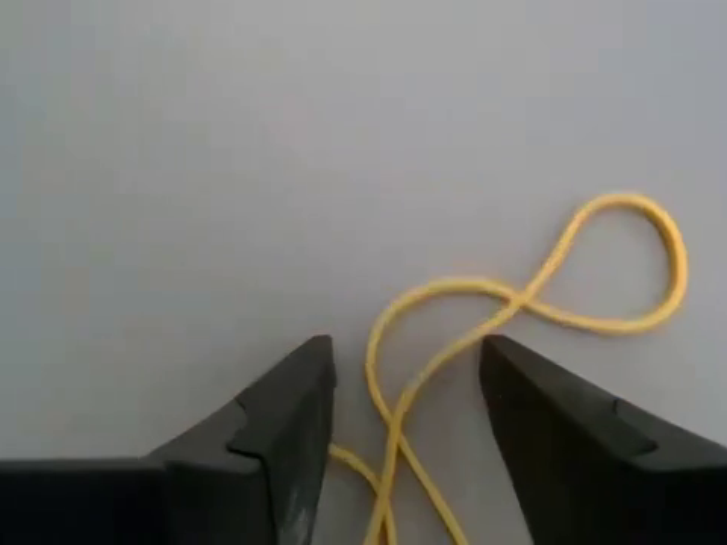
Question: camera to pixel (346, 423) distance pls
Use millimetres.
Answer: Roughly 97mm.

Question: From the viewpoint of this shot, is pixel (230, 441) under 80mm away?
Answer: Yes

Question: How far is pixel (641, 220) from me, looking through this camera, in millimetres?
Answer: Approximately 99mm.

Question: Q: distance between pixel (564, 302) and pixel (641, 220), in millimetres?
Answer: ~23mm

